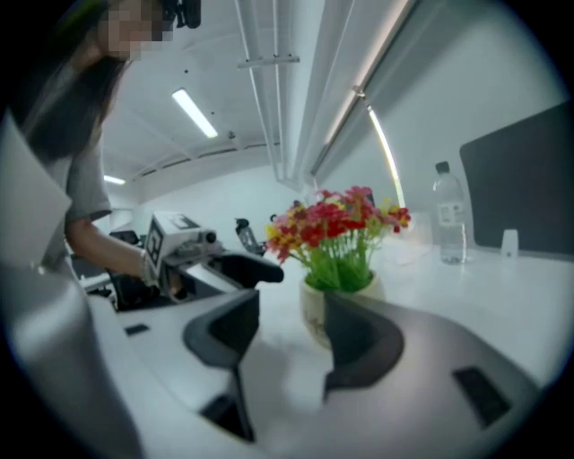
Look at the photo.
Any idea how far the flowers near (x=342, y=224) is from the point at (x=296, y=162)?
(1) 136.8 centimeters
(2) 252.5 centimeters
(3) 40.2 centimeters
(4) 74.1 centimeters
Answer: (2) 252.5 centimeters
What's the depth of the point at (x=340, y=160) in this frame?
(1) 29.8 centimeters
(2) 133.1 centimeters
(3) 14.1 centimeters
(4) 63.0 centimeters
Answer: (2) 133.1 centimeters
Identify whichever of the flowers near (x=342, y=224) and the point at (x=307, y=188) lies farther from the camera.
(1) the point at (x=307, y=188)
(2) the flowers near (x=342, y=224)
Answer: (1) the point at (x=307, y=188)
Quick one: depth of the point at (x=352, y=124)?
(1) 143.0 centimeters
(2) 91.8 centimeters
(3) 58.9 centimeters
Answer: (2) 91.8 centimeters
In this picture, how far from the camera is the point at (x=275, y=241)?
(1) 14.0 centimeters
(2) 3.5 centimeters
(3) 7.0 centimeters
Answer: (1) 14.0 centimeters
